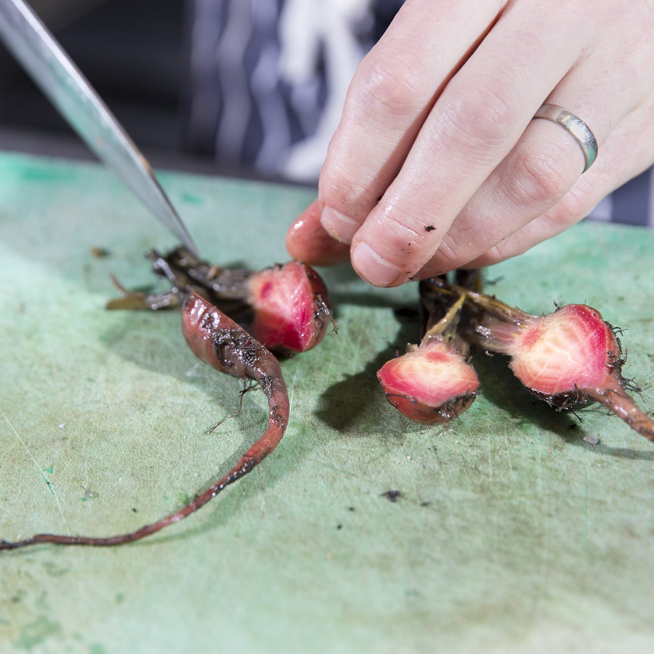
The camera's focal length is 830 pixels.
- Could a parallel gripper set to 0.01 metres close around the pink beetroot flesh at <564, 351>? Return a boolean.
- False
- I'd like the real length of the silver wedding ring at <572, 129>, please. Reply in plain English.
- Best guess, 0.020 metres.
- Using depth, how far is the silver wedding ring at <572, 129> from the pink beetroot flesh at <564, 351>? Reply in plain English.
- Around 0.062 metres, point to point.
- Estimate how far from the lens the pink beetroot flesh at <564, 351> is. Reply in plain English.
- Roughly 0.236 metres from the viewpoint.
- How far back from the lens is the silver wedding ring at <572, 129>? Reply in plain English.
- 0.231 metres, roughly.
